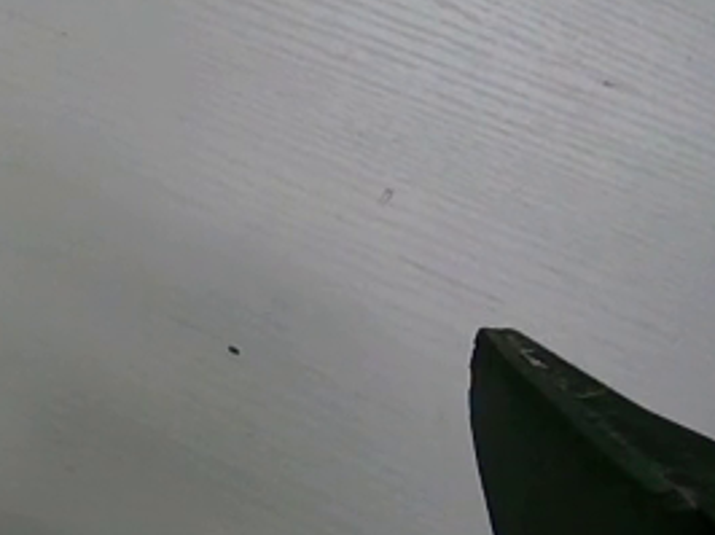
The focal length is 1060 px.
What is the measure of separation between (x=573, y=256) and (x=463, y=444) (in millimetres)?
66

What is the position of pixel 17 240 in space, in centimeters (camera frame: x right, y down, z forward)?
(-10.4, -0.8, 31.4)

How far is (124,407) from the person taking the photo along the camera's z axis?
0.318 metres

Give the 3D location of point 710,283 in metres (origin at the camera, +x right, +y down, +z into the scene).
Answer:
(0.105, 0.004, 0.335)

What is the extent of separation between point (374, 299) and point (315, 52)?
7.7 centimetres

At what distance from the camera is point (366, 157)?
324mm

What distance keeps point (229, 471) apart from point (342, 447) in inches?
1.38

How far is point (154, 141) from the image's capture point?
0.318 m

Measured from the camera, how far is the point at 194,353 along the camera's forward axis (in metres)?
0.320

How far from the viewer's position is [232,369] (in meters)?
0.321

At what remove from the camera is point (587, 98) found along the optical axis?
1.086ft

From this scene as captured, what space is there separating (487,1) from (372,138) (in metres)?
0.055

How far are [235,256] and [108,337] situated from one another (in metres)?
0.046

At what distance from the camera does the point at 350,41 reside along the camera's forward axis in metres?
0.324

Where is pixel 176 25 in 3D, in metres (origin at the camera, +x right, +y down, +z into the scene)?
(-0.056, -0.074, 0.318)

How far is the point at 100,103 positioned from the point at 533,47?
0.437 ft

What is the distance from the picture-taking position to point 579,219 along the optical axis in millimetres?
331

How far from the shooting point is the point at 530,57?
0.329m
